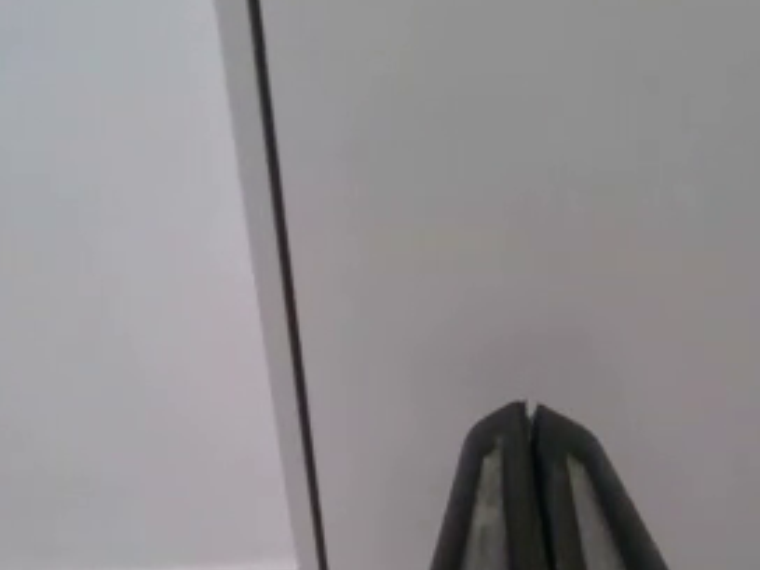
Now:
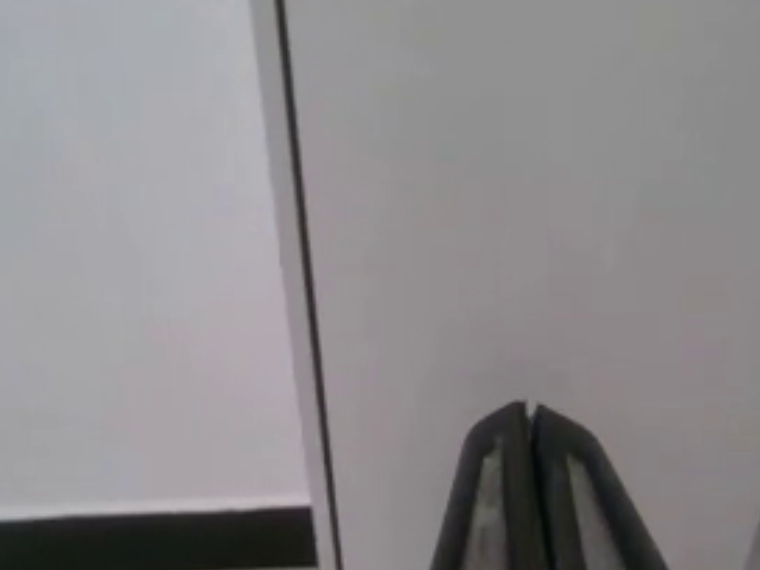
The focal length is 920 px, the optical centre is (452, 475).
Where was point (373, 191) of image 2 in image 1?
[368, 289]
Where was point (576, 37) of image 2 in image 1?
[619, 107]
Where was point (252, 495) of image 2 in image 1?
[244, 562]
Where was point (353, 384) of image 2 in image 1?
[346, 502]
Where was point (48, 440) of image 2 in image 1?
[20, 507]
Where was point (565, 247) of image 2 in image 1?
[600, 347]
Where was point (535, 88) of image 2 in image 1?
[566, 166]
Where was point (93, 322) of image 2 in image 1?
[65, 384]
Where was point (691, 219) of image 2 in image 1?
[751, 314]
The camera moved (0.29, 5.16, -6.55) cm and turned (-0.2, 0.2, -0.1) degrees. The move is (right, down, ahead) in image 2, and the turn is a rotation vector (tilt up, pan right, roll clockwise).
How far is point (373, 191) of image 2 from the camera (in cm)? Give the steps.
In image 1: (368, 289)
Lens distortion: small
Corrected for the turn = (368, 289) rotated by (0.2, -0.2, 0.1) degrees = (365, 285)
Disparity in y = 285 - 191 = 94 px
Pixels from centre = 285 - 475 = -190 px
Depth = (focal length * move down - pixels from centre * move ahead) / disparity = (920 * 5.16 - (-190) * (-6.55)) / 94 = (4747.2 - 1244.5) / 94 = 3502.7 / 94 = 37.3 cm
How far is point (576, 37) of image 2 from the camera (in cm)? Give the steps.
In image 1: (619, 107)
Lens distortion: small
Corrected for the turn = (619, 107) rotated by (0.2, -0.2, 0.1) degrees = (617, 104)
Disparity in y = 104 - 37 = 67 px
Pixels from centre = 104 - 475 = -371 px
Depth = (focal length * move down - pixels from centre * move ahead) / disparity = (920 * 5.16 - (-371) * (-6.55)) / 67 = (4747.2 - 2430.05) / 67 = 2317.15 / 67 = 34.6 cm
